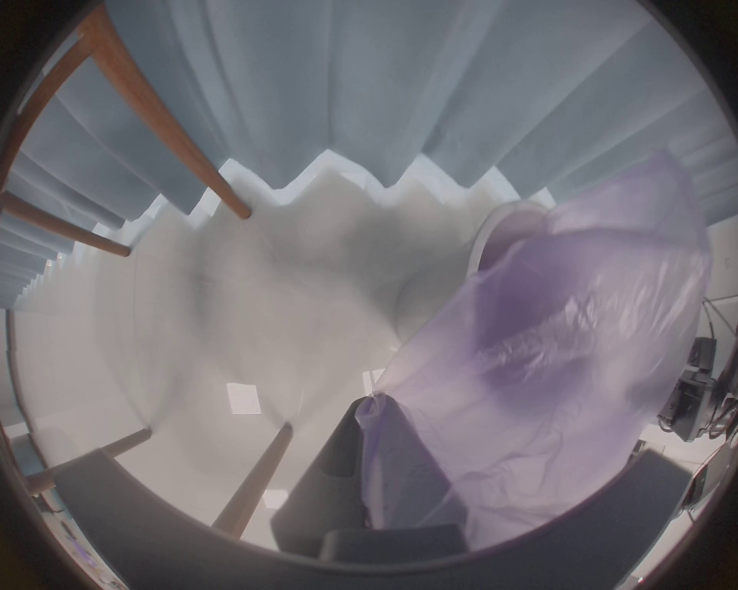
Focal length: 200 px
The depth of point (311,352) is 33.2cm.
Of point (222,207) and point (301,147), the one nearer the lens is point (301,147).
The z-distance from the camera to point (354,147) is 30.8cm.
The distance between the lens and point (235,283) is 32.5cm.
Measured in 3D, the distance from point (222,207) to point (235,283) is 17.1cm.
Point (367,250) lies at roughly 37.0cm from the camera.
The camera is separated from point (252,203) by 34.7cm.
